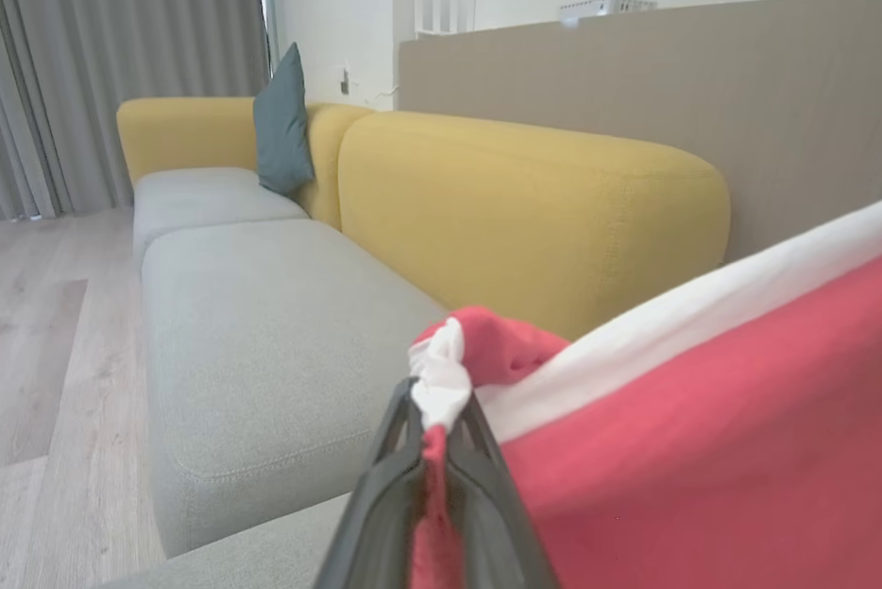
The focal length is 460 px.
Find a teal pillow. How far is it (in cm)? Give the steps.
Location: (282, 147)
Endpoints: (275, 70), (288, 192)
Size in pixels = sqrt((288 - 275)^2 + (192 - 70)^2) = 123 px
Physical size: about 43.4 cm
Depth = focal length * physical size / size in pixels = 460 * 43.4 / 123 = 162.3 cm
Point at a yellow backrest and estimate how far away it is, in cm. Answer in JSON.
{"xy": [542, 223], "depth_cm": 73.0}
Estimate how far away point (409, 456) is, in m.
0.080
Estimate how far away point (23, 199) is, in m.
2.747
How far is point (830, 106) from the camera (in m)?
0.623
